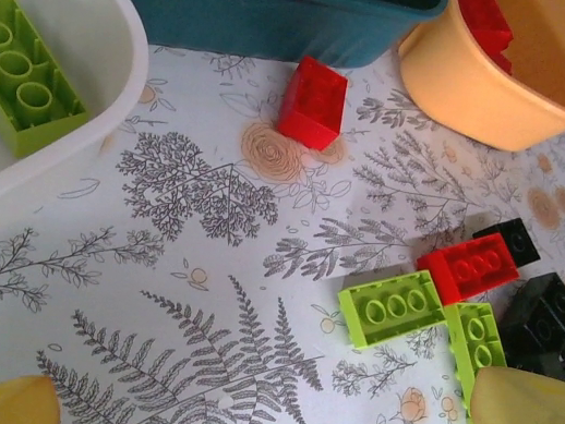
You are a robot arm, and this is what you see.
To keep the green brick located at (391, 306) in view, which half of the photo should you cover, the left or right?
A: left
B: right
Answer: A
If the red brick located at (467, 268) were knocked straight sideways toward the farther of the photo's left and right edges, which edge would it head for, right or left?
A: left
B: right
Answer: A
